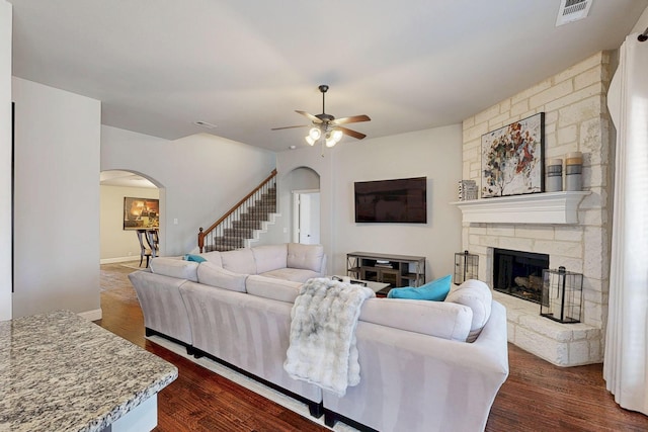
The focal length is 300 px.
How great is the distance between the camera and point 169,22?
2297mm

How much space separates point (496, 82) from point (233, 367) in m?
3.94

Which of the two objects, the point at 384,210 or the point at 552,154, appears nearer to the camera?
the point at 552,154

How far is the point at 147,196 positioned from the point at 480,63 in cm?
1029

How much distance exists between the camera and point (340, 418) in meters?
1.94

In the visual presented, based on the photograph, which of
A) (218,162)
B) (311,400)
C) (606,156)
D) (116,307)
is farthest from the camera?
(218,162)

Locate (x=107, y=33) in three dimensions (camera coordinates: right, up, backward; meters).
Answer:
(-1.75, 1.48, -2.44)

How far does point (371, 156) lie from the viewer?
5.84 meters

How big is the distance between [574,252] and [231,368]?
3423 millimetres

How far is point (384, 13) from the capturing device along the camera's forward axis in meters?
2.20

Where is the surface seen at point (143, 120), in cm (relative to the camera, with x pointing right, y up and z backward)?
(-277, 146, -462)

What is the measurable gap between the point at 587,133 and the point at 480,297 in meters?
2.28

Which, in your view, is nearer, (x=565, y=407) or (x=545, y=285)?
(x=565, y=407)

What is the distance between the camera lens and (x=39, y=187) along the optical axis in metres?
3.39

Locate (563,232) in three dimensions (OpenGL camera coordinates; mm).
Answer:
(2433, -165, -3062)

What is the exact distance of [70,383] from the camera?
790mm

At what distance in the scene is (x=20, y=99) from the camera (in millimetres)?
3232

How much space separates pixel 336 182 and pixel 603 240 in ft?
14.1

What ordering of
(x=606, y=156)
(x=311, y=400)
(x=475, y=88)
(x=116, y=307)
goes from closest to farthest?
1. (x=311, y=400)
2. (x=606, y=156)
3. (x=475, y=88)
4. (x=116, y=307)

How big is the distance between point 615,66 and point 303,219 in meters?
5.95

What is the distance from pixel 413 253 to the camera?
537 cm

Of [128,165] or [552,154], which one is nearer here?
[552,154]

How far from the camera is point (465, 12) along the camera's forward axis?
2174 millimetres
